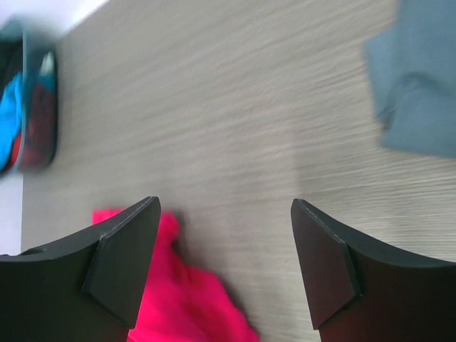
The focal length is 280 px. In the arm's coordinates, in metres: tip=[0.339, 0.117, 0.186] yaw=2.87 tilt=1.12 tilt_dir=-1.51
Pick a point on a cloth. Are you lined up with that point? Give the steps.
Cloth: pixel (187, 306)
Where the gripper would land if lowered vertically: (320, 207)
Offset right in the picture: about -0.133 m
Offset up in the picture: about -0.108 m
Picture right, in the arm's axes = (cos(yaw), sin(yaw)) = (cos(2.87), sin(2.87)) = (-0.963, 0.268)
Picture up, in the arm's axes = (-sin(yaw), cos(yaw)) = (-0.268, -0.963)
Move = offset right * picture right + offset up * picture up = -0.133 * (-0.963, 0.268) + (-0.108) * (-0.268, -0.963) = (0.157, 0.068) m
Goal = tip + move = (0.339, 0.117) + (0.157, 0.068) = (0.496, 0.185) m
Distance to move = sqrt(0.157^2 + 0.068^2) = 0.171 m
Lined up (within 0.02 m)? 0.171 >= 0.02, so no
